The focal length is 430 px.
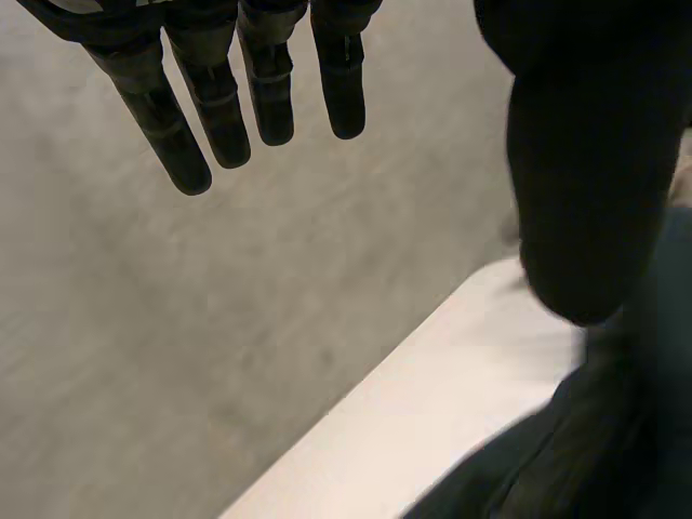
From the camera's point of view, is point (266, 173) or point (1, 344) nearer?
point (1, 344)

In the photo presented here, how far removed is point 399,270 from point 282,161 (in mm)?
310

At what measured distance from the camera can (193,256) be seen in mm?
650

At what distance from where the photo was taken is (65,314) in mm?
548

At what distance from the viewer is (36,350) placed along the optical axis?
20.64 inches

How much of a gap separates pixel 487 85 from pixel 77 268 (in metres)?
1.072

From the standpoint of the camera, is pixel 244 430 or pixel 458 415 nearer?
pixel 458 415

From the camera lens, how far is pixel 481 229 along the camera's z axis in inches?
39.86

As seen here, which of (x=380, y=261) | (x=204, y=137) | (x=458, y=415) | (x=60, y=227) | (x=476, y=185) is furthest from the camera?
(x=476, y=185)

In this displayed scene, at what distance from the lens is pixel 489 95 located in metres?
1.152

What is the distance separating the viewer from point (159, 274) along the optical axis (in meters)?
0.619

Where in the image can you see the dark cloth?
(606, 455)

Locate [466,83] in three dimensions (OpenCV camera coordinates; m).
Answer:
(0.314, -0.473, 1.112)

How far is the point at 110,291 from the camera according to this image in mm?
581

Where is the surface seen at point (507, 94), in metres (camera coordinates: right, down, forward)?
(0.458, -0.481, 1.203)

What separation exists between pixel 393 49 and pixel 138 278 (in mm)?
767

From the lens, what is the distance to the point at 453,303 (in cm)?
83.8

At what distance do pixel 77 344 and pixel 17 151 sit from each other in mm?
269
